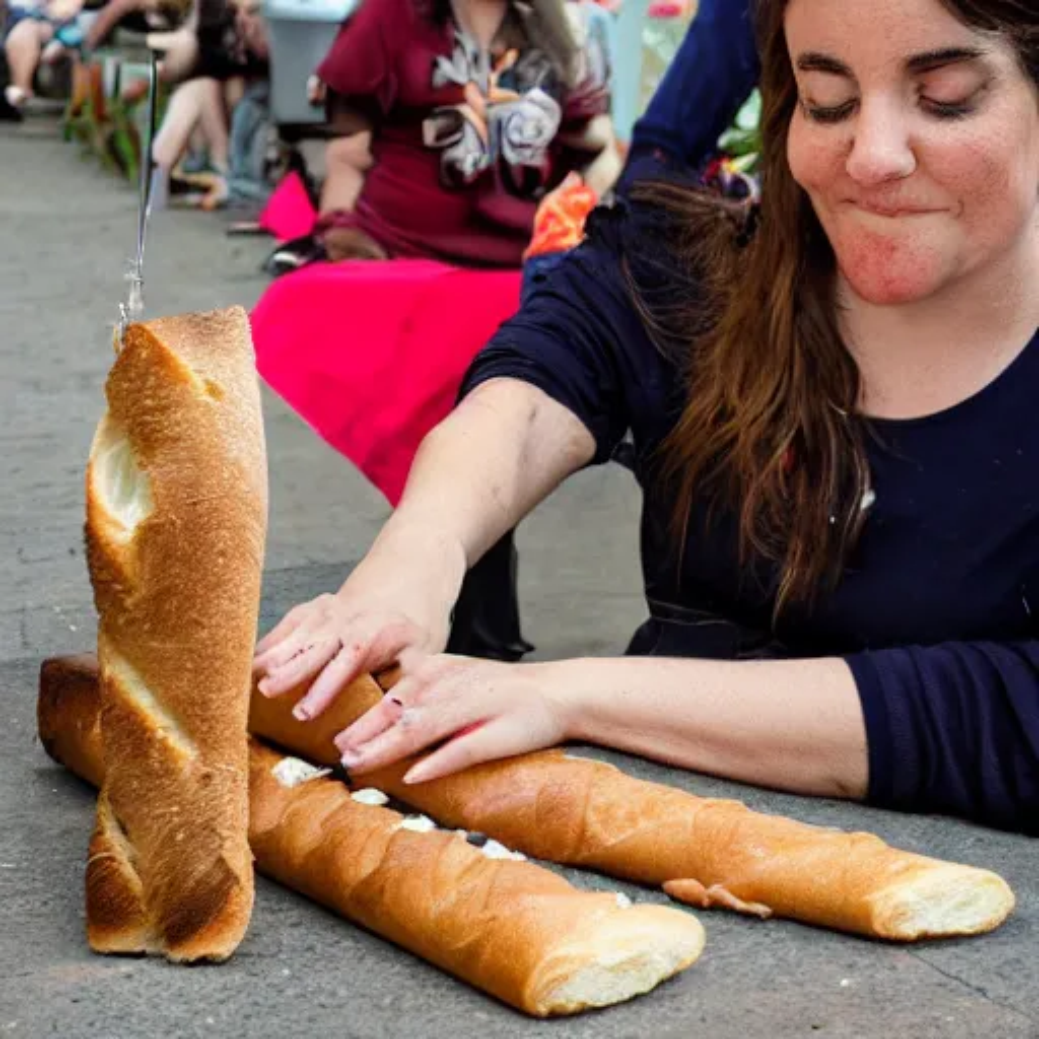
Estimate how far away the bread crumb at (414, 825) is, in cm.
199.5
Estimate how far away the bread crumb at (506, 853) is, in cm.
196.8
